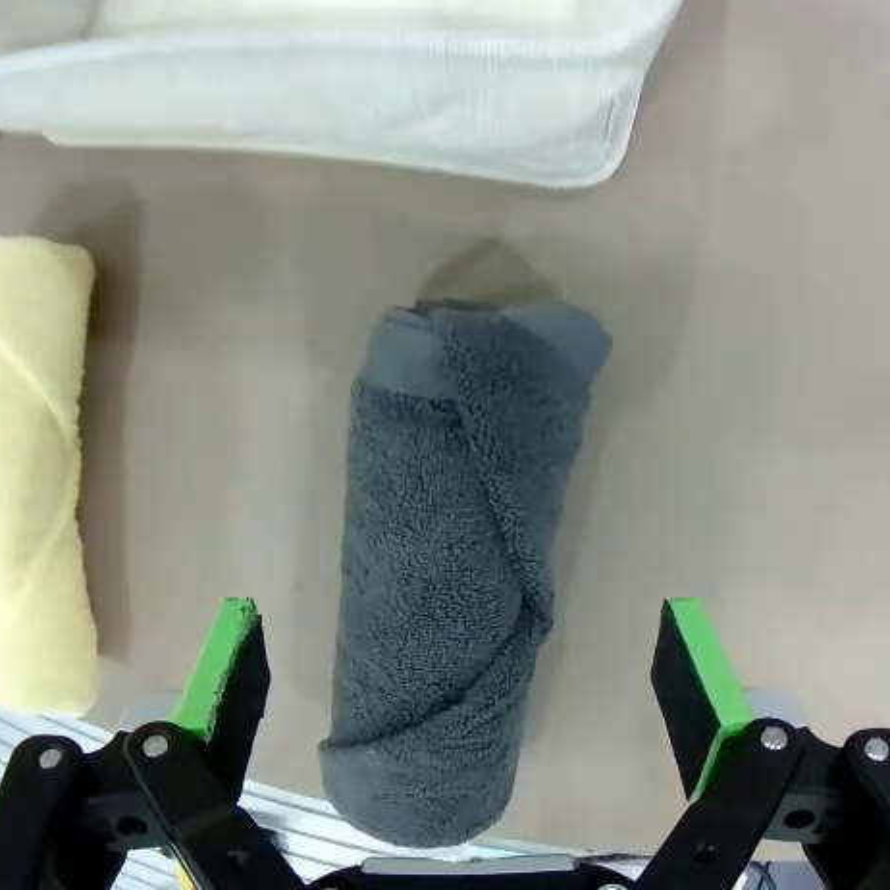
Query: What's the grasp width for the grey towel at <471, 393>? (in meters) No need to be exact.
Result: 0.07 m
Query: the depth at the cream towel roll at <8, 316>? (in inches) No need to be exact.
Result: 9 in
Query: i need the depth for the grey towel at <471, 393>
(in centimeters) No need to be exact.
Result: 18 cm
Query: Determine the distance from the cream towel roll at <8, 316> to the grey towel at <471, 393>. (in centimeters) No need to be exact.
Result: 19 cm
